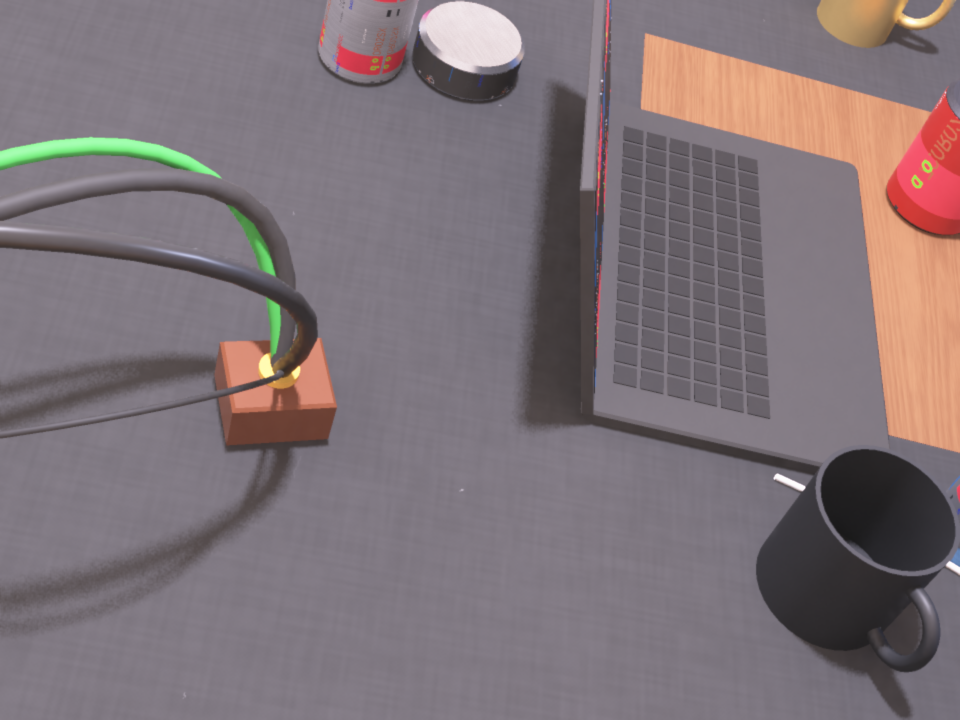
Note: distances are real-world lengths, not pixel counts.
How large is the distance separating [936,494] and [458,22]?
0.52 m

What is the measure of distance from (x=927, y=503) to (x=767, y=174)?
355 millimetres

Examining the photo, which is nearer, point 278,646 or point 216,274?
point 216,274

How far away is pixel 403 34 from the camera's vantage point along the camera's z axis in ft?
3.56

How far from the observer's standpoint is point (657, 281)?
1.03 metres

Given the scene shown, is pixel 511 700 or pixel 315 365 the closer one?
pixel 511 700

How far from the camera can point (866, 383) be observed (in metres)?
1.02

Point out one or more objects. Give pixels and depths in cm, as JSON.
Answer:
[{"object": "laptop", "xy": [722, 286], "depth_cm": 104.8}]

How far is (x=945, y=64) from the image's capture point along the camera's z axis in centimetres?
132.3

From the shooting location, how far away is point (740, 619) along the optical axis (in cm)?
88.5

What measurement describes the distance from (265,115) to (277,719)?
0.47 m

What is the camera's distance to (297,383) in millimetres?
869

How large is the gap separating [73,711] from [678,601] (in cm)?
36.0

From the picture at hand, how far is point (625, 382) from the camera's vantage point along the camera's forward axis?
966 mm

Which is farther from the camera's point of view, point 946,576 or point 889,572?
point 946,576

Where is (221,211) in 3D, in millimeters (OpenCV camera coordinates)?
(-178, -102, 992)

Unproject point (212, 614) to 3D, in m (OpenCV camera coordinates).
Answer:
(-0.149, 0.141, 0.801)

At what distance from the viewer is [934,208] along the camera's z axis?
1141 mm
